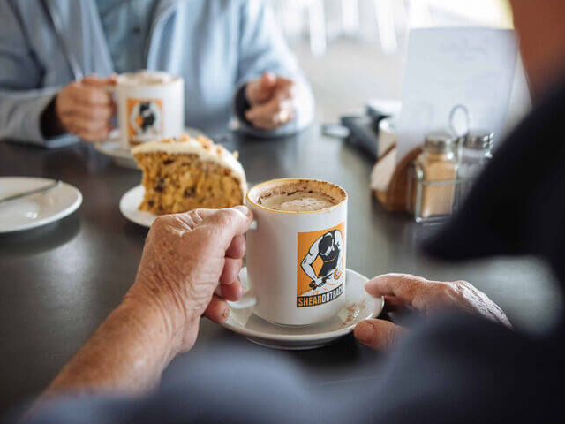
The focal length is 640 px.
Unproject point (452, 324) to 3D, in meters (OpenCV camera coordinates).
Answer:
(0.15, 0.10, 0.58)

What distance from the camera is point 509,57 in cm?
105

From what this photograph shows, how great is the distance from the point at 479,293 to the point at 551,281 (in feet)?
0.63

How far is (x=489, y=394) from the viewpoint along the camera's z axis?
0.55 metres

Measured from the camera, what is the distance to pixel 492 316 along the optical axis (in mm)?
708

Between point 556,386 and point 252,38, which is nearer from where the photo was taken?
point 556,386

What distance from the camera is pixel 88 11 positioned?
1.70 meters

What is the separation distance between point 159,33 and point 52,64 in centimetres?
30

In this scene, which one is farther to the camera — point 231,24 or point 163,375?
point 231,24

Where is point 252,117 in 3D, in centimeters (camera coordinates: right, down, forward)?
(-7, -22, 148)

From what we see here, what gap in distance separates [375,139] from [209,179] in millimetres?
428

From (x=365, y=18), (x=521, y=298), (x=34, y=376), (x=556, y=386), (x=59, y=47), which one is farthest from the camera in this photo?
(x=365, y=18)

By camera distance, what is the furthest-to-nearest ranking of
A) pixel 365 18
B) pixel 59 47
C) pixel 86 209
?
pixel 365 18 > pixel 59 47 > pixel 86 209

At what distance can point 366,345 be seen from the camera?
72 centimetres

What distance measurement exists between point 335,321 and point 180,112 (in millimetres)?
709

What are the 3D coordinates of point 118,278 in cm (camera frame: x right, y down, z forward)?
(-22, 9, 87)

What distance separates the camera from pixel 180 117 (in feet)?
4.35

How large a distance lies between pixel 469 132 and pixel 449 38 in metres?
0.16

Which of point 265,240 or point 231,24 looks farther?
point 231,24

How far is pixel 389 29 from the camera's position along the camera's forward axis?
640cm

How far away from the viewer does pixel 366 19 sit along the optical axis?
22.1ft

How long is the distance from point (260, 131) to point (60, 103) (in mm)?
448

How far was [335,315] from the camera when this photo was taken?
77cm
